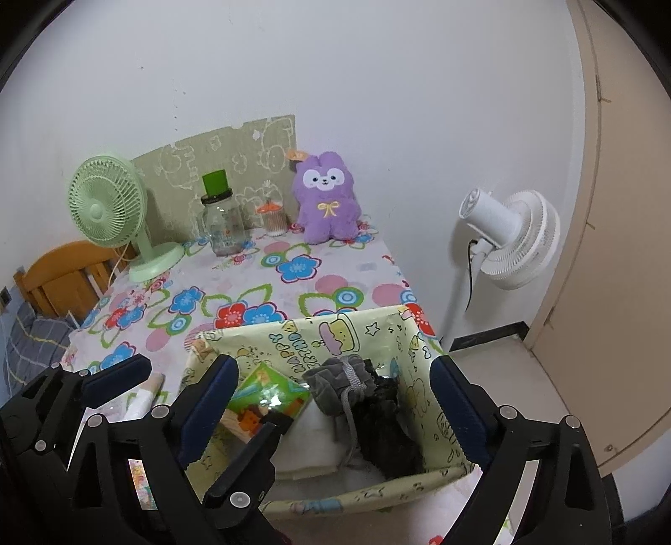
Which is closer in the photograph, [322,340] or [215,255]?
[322,340]

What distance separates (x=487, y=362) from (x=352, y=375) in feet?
3.784

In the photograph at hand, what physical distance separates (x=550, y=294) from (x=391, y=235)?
854mm

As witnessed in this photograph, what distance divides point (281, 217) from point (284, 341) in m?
0.417

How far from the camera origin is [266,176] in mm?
583

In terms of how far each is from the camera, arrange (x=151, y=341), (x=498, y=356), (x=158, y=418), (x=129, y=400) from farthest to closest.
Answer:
(x=498, y=356)
(x=151, y=341)
(x=129, y=400)
(x=158, y=418)

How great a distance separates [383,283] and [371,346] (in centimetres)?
19.4

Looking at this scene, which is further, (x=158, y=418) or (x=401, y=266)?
(x=401, y=266)

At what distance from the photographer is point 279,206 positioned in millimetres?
541

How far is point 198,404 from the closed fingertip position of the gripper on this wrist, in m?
0.074

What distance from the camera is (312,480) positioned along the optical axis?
0.174 metres

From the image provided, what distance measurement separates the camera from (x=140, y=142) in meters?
0.455

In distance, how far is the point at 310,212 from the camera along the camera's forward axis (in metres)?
0.520

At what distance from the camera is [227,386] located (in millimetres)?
95

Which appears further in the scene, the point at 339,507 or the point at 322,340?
the point at 322,340

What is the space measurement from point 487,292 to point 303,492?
1027 mm

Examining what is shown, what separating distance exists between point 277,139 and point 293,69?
7.24 inches

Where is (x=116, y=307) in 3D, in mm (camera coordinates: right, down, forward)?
(-473, 45, 417)

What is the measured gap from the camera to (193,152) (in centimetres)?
51.2

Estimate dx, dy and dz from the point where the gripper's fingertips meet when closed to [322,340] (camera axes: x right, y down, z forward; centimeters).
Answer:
(-1.1, 1.0, 9.5)

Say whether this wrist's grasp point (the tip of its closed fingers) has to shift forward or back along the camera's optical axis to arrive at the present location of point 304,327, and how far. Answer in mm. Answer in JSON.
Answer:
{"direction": "forward", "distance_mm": 88}

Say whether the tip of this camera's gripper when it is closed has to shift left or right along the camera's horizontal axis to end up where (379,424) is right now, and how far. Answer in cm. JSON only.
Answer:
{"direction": "right", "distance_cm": 3.5}

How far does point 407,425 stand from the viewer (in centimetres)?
20.0

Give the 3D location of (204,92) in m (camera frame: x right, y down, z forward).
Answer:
(-0.306, -0.464, 0.426)

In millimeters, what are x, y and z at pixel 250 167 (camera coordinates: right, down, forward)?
(-204, -295, 564)

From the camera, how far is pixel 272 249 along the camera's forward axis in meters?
0.540

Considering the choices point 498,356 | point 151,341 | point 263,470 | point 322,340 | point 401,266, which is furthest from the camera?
point 498,356
